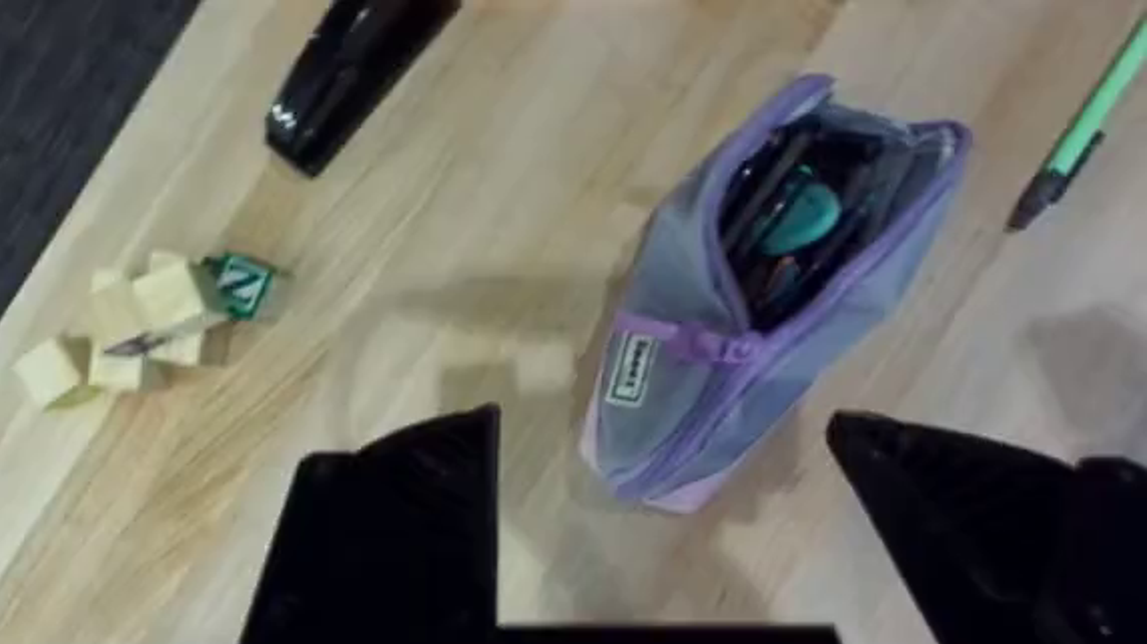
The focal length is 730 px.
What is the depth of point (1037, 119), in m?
0.384
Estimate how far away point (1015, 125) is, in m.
0.385
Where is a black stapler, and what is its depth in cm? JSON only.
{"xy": [373, 33], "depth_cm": 37.7}
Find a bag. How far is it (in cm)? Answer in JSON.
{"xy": [716, 360], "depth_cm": 30.7}
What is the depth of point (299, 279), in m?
0.416
